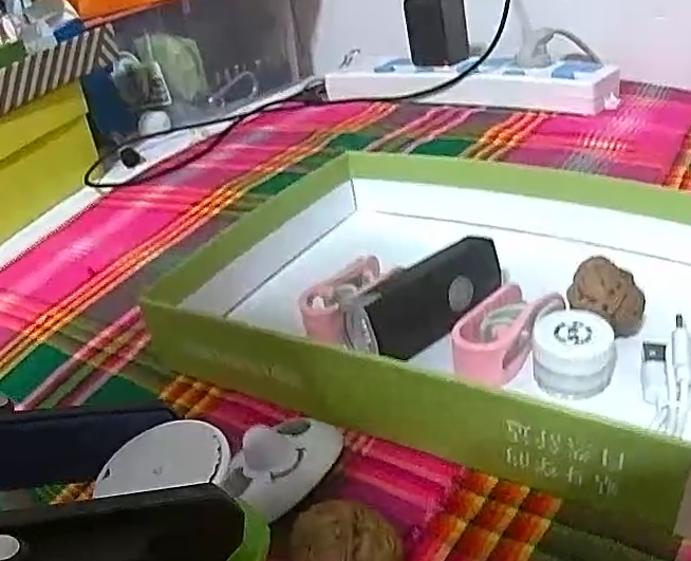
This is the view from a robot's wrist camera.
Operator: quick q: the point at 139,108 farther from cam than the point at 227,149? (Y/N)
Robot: Y
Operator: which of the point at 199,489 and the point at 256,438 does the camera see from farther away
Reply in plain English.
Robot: Between the point at 199,489 and the point at 256,438, the one lying at greater depth is the point at 256,438.
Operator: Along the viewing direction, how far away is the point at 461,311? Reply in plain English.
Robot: The point at 461,311 has a depth from the camera of 24.6 cm.
